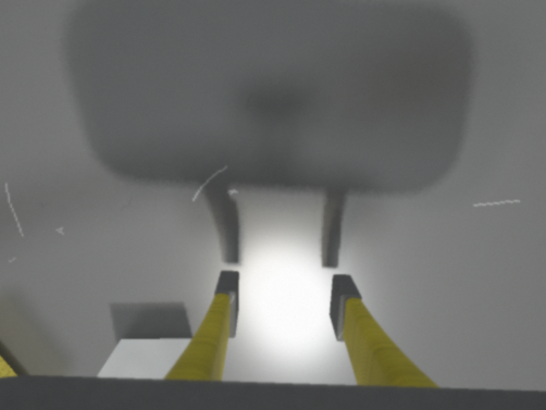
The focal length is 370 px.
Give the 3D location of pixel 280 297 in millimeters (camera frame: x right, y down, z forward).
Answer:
(3, 45, 179)

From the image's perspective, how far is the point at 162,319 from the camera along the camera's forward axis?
0.597ft

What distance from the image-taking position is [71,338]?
0.607 ft

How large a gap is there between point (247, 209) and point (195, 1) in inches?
3.34

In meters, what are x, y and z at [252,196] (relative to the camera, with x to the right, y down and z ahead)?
(-0.009, -0.004, 0.166)

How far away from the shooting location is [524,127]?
0.521ft

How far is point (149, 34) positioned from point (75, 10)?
29 mm

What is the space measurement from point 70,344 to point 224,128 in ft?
0.44

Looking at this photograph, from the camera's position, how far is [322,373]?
18.9 cm

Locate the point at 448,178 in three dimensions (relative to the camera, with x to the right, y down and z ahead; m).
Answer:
(0.076, -0.011, 0.164)

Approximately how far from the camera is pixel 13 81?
155 millimetres

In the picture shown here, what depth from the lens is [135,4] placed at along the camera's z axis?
0.485 ft

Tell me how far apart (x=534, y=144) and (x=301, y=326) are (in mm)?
130

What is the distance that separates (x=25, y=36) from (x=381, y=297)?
0.19 m

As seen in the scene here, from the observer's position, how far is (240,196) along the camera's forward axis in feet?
0.55

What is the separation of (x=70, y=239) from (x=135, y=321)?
0.05 meters

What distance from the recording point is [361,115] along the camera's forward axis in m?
0.16

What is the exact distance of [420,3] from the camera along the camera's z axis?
0.15 meters
